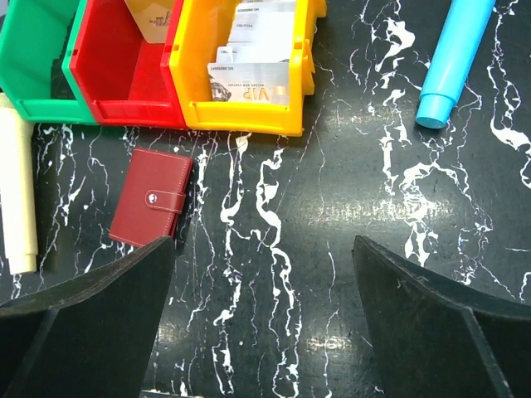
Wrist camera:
I'm aiming for the pale card at x=249, y=83: left or right from here?
left
Tell the distance of the fingers tips to the yellow bin at x=241, y=116. (Unit: meters)
0.188m
Estimate the camera's range to the pale card at x=249, y=83. (Unit: meters)
0.323m
